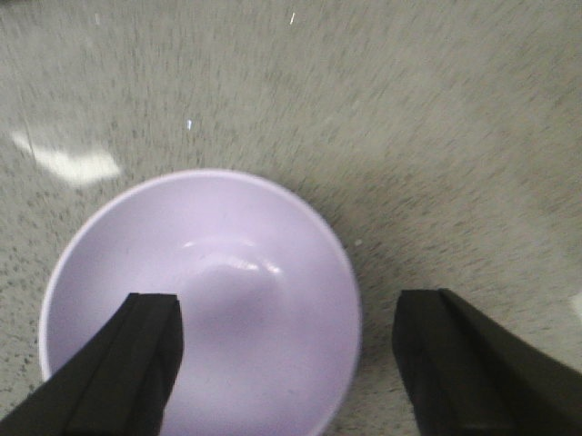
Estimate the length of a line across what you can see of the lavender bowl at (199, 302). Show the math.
Real size ≈ 13.4 cm
Edge pixels: (43, 302), (358, 302)
Size in the image = 358 − 43 = 315 px
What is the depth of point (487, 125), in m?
0.321
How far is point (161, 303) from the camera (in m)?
0.105
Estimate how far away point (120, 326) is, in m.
0.096
